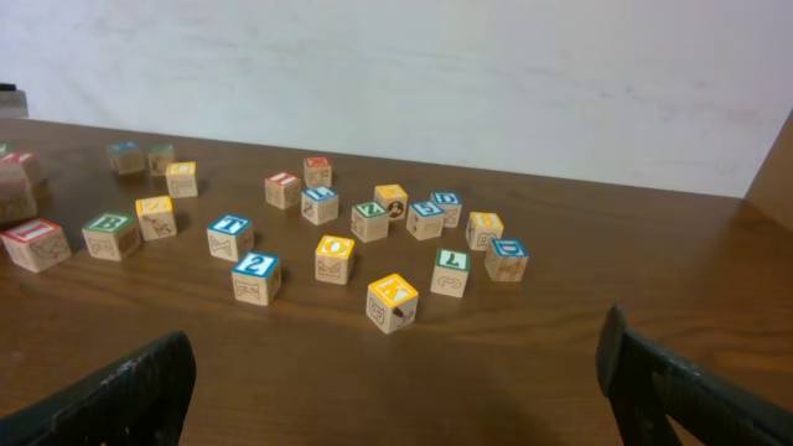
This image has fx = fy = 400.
If the photo were rotated 180 degrees, which side of the block at [34, 242] would the wooden cube at [392, 296] be on, right or left?
left
If the photo were rotated 180 degrees, would the big red-framed cube at [281, 185] be to the left or right of the block at [34, 242]?
left
Would a line sliding down from the top of the photo reach the big red-framed cube at [281, 185] before the wooden cube at [392, 296]?
yes
If the items were listed from top to bottom as they appear in the image, would the big red-framed cube at [281, 185] come before the wooden cube at [392, 296]?
yes
